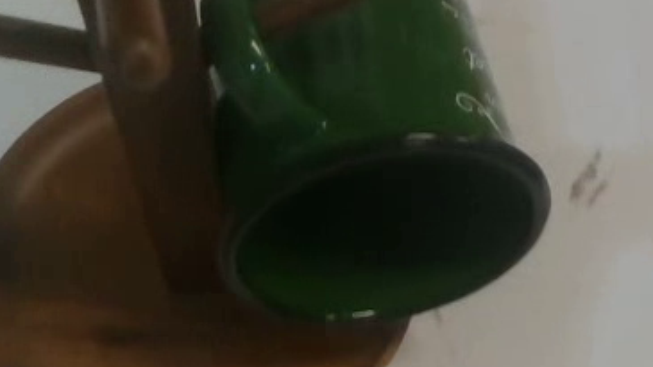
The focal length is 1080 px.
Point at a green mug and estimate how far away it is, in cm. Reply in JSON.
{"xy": [378, 187], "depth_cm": 33.4}
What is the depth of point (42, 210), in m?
0.37
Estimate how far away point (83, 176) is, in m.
0.38
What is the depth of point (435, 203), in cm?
32.2
